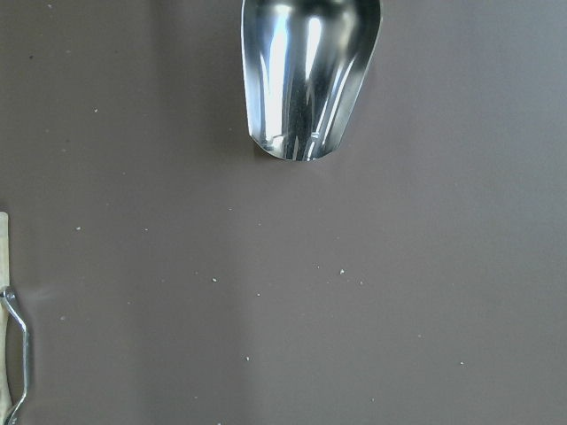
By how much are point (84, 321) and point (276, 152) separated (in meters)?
0.206

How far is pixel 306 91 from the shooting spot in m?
0.296

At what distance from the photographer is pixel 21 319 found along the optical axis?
1.079 ft

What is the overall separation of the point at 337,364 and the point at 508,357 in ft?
0.445

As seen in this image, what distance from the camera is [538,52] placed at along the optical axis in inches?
12.41

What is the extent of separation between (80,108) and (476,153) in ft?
1.030

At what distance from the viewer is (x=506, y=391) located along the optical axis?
12.74 inches

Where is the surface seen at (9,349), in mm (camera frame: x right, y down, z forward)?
(-223, 112, 330)

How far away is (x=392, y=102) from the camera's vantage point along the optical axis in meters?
0.319

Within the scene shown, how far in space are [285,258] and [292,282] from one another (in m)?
0.020

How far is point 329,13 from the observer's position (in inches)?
11.37

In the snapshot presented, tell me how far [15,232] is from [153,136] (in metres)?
0.137

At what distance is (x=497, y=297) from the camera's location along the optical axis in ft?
1.055

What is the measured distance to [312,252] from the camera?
0.324m

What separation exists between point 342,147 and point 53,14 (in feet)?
0.829

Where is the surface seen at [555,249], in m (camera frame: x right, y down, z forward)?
(0.211, 0.030, 0.319)

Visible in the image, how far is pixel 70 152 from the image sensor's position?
0.327 metres

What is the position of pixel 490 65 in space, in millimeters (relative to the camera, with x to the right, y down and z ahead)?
(159, -113, 316)
